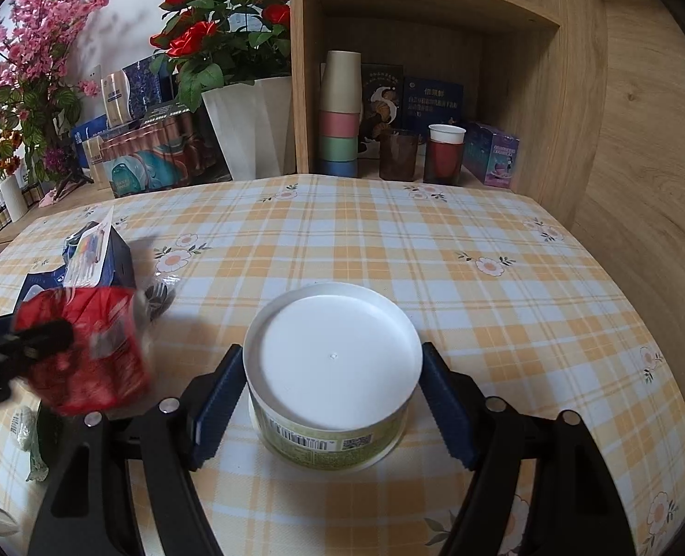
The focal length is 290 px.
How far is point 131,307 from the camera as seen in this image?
5.10 inches

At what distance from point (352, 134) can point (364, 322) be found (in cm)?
39.6

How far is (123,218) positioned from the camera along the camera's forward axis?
0.343m

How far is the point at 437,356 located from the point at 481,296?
0.146 m

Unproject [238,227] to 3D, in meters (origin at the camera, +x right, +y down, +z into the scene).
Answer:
(-0.118, -0.058, 0.306)

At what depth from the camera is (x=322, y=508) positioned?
0.104m

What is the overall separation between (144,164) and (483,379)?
1.919ft

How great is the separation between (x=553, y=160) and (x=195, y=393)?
1.865ft

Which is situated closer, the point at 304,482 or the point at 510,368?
the point at 304,482

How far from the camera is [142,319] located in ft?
0.441

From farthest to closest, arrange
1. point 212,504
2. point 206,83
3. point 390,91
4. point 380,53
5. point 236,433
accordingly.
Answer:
1. point 380,53
2. point 390,91
3. point 206,83
4. point 236,433
5. point 212,504

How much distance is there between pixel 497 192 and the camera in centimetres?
42.4

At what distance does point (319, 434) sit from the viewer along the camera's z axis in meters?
0.087

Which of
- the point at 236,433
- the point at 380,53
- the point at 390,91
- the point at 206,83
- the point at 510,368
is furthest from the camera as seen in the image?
the point at 380,53

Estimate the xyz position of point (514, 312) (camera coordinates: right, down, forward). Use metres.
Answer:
(0.144, 0.029, 0.208)

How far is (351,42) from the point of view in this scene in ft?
1.729

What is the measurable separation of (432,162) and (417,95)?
9.93 inches

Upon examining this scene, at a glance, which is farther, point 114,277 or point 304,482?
point 114,277

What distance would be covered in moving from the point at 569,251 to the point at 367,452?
357 mm

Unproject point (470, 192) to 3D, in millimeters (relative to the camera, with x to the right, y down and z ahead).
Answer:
(206, -136, 413)

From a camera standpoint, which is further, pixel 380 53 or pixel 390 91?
pixel 380 53

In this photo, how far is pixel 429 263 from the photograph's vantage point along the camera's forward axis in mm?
257

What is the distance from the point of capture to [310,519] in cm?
9.9
